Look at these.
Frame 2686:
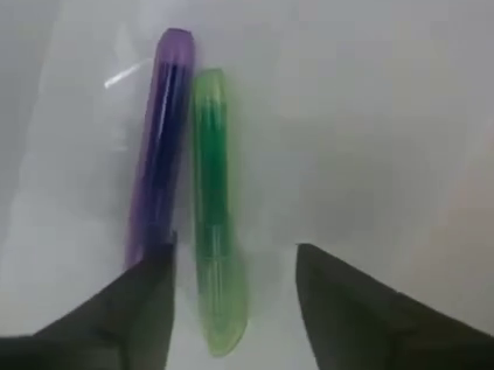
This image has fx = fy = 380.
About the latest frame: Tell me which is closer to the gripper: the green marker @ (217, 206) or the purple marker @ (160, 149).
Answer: The green marker
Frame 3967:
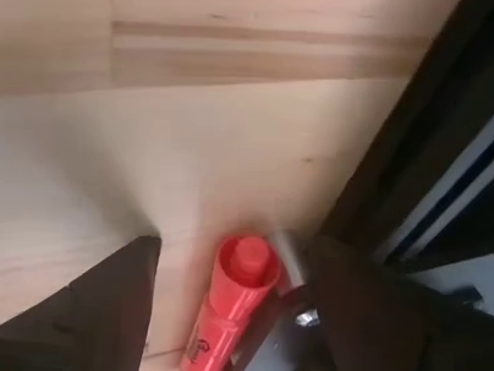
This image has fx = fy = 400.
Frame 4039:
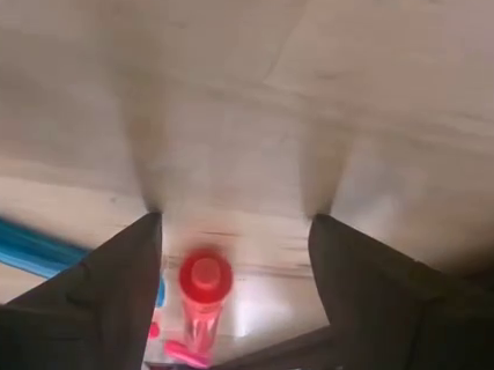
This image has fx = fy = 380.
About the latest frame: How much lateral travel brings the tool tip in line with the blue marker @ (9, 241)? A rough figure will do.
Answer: 7 centimeters to the left
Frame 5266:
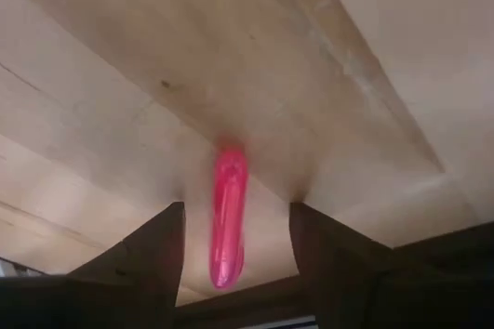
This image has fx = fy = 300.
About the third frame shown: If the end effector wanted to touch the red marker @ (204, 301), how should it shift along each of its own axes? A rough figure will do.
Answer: 1 centimeter to the left, 3 centimeters down, 0 centimeters forward
